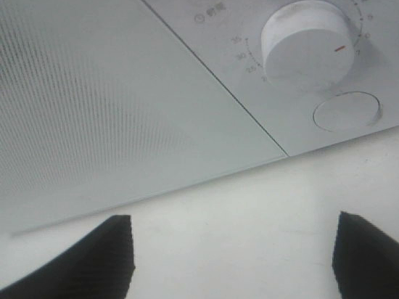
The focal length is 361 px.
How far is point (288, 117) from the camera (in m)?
0.205
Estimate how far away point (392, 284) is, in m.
0.084
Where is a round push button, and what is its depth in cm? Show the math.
Location: (346, 110)
Endpoints: (313, 116), (380, 106)
Apparent size = sqrt((380 - 313)^2 + (116 - 106)^2) = 68 px
Physical size ≈ 3.6 cm
Distance = focal length * physical size / apparent size = 361 * 3.6 / 68 = 19.1 cm
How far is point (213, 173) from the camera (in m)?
0.263
